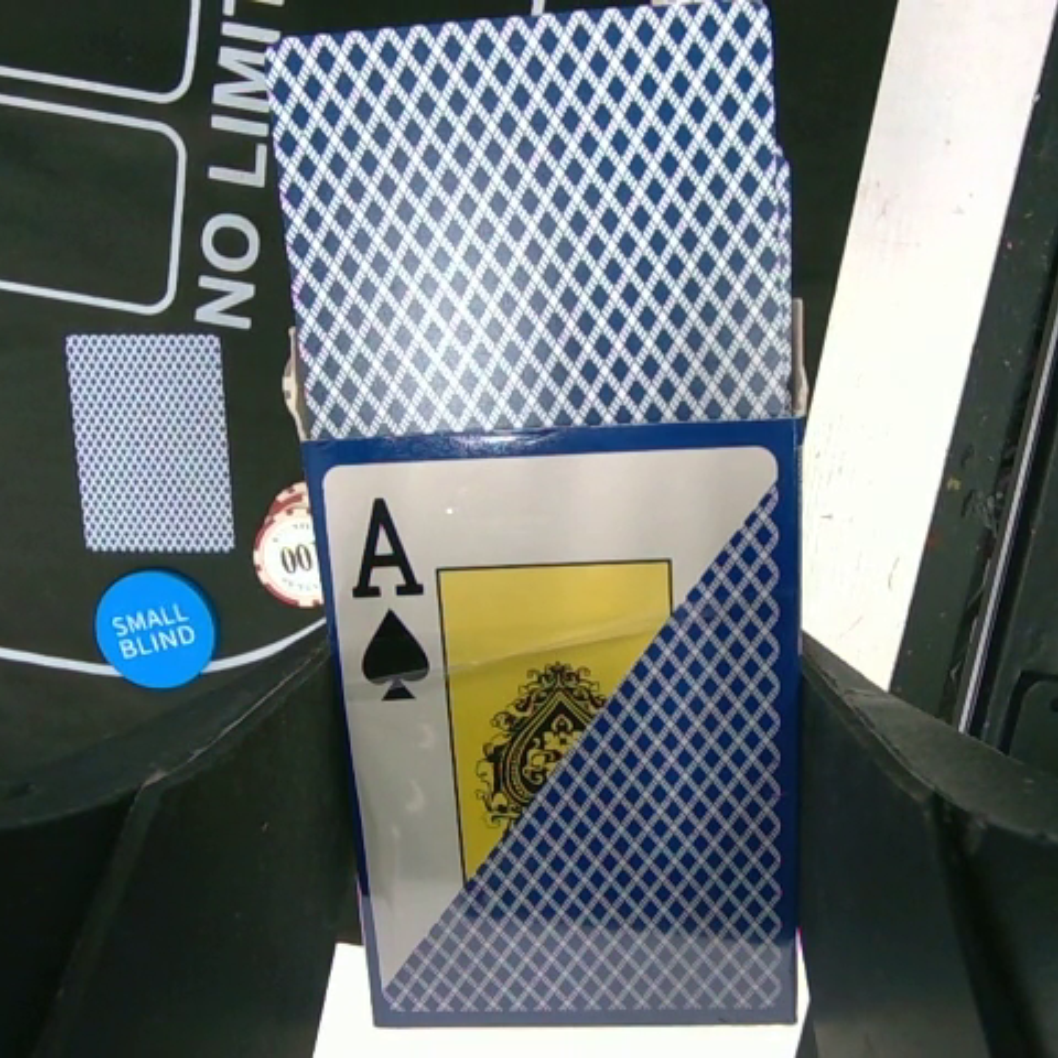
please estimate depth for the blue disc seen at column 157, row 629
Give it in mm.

360 mm from the camera.

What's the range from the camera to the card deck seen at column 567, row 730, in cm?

Estimated at 11.9 cm.

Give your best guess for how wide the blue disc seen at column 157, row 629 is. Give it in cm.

I'd say 5.2 cm.

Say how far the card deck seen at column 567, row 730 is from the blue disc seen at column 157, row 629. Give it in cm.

About 30.2 cm.

